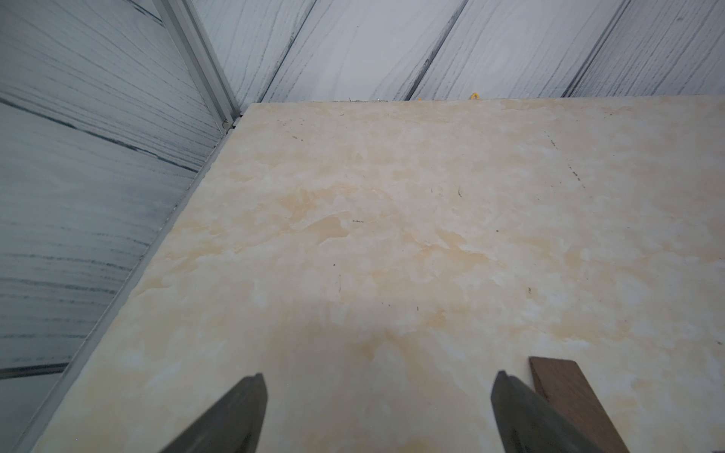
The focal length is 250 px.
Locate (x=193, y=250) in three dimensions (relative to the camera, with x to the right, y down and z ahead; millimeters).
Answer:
(-159, 8, 226)

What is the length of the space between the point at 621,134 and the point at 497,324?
304mm

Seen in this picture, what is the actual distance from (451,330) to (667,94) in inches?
19.33

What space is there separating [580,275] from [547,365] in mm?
82

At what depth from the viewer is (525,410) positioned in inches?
2.93

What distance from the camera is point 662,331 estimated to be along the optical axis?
0.173m

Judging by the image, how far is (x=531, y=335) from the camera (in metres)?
0.175

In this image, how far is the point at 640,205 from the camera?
239mm

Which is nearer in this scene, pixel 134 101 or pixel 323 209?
pixel 323 209

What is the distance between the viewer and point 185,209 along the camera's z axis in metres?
0.256

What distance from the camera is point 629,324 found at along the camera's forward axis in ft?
0.578

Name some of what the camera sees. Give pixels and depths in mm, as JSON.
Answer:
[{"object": "brown block", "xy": [568, 396], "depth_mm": 146}]

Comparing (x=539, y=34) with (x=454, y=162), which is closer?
(x=454, y=162)

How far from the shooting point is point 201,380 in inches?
6.49

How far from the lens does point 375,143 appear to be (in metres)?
0.309

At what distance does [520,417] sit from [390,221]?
0.176 m

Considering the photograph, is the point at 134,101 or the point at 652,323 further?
the point at 134,101

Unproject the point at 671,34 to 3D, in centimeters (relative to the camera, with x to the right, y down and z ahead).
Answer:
(38.6, -25.0, 32.7)
